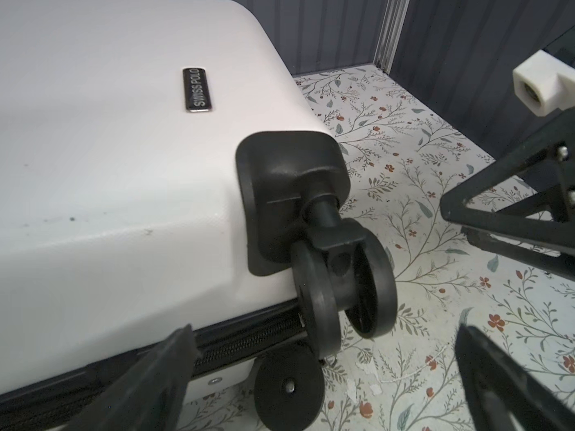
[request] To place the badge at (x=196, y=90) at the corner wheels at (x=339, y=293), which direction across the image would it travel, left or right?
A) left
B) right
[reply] B)
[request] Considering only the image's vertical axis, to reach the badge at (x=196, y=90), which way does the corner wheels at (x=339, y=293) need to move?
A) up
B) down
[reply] A)
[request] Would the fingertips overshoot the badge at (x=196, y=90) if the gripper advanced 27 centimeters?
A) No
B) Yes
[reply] B)
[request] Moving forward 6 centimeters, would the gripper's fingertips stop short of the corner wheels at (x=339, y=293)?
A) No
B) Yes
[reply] A)
